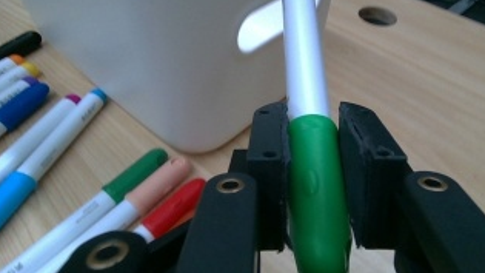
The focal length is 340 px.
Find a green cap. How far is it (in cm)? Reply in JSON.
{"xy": [134, 175], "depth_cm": 22.4}
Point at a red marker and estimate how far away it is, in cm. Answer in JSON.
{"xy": [177, 207], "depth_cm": 21.0}
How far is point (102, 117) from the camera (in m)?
0.277
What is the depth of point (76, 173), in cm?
23.9
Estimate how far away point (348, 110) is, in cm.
9.3
